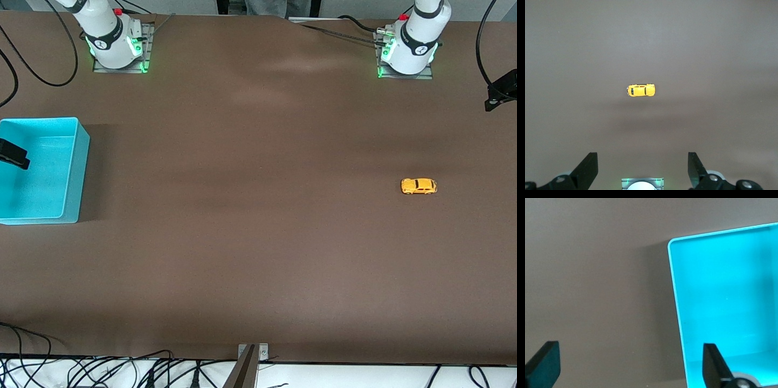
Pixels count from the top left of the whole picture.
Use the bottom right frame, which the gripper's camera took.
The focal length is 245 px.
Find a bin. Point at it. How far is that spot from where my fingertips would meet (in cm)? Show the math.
Where the fingertips would meet: pixel (633, 348), depth ≈ 16.4 cm
Bin: pixel (743, 302), depth ≈ 55.6 cm
Forward = object depth - fingertip depth = 55.6 - 16.4 = 39.2 cm
Right of the fingertips ≈ 22.6 cm
Down from the fingertips ≈ 3.8 cm
Straight-line distance = √(forward² + right² + down²) = √(39.2² + 22.6² + 3.8²) = 45.4 cm
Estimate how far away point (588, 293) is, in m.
0.56
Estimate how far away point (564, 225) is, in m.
0.53
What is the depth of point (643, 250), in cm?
53.8
